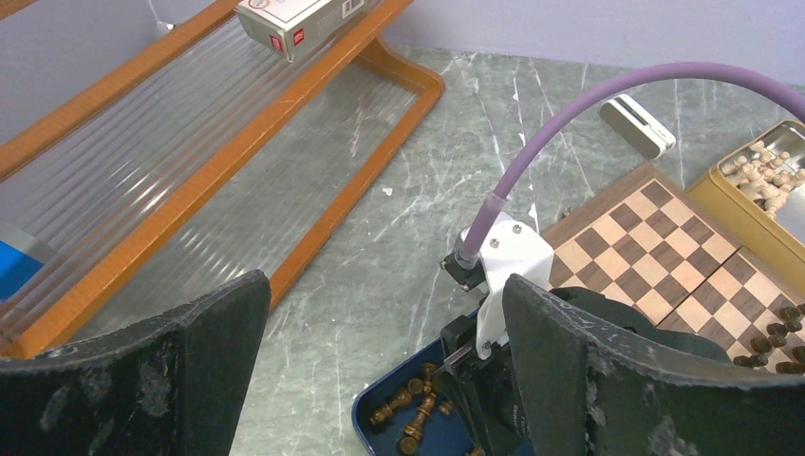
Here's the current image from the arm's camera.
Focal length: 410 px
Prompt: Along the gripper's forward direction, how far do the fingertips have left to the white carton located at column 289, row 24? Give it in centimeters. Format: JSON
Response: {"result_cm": 26.3}

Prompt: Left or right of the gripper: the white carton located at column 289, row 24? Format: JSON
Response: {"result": "left"}

